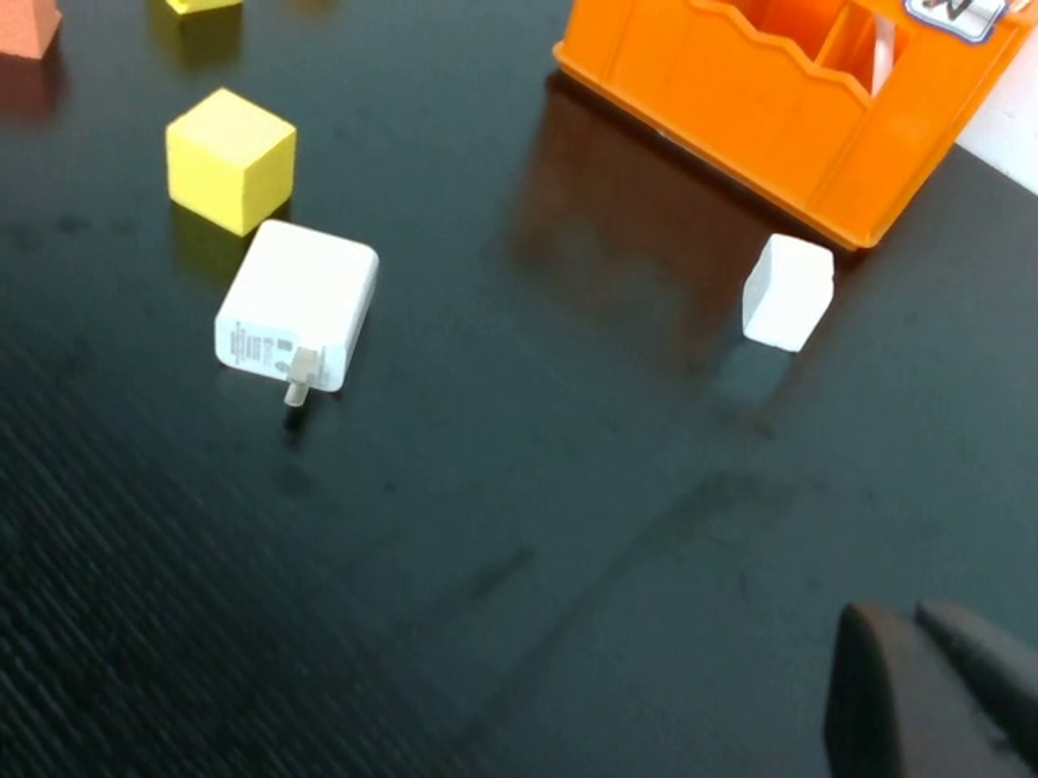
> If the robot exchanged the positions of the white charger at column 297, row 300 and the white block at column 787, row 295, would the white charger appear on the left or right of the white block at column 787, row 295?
Right
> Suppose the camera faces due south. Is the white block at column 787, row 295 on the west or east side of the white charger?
West
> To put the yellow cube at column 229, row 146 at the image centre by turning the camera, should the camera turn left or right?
Left
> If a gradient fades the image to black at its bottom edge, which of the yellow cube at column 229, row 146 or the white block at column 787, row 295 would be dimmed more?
The white block
